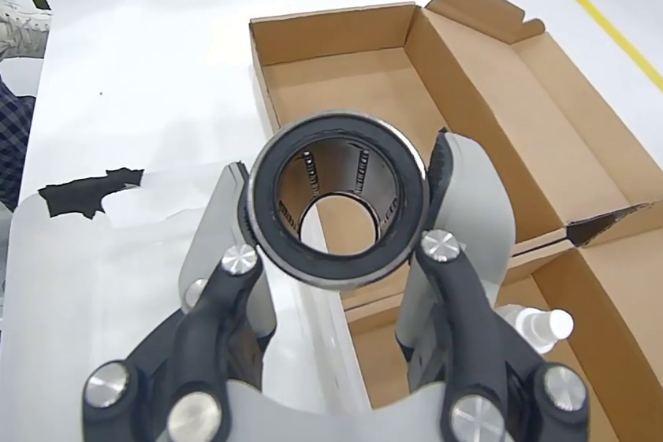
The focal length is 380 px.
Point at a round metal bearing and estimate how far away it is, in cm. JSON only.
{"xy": [333, 270], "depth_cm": 10.3}
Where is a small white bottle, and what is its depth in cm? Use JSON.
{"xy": [545, 324], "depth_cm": 20.3}
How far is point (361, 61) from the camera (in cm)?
48.8
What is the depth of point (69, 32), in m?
0.466
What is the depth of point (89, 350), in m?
0.289
